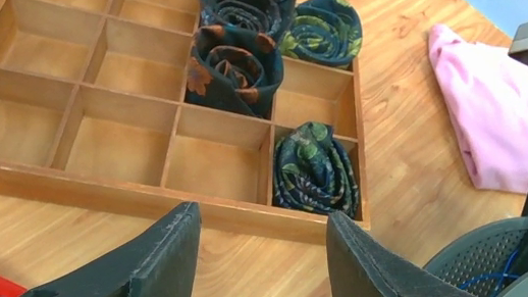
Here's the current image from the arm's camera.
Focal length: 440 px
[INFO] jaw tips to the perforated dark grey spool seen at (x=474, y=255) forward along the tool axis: 5.5 centimeters
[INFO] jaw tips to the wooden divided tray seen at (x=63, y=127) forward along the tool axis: 15.5 centimeters
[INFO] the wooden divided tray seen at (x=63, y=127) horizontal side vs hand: left
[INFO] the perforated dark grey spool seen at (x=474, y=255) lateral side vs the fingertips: right
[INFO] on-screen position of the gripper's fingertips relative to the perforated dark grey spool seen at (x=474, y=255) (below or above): above
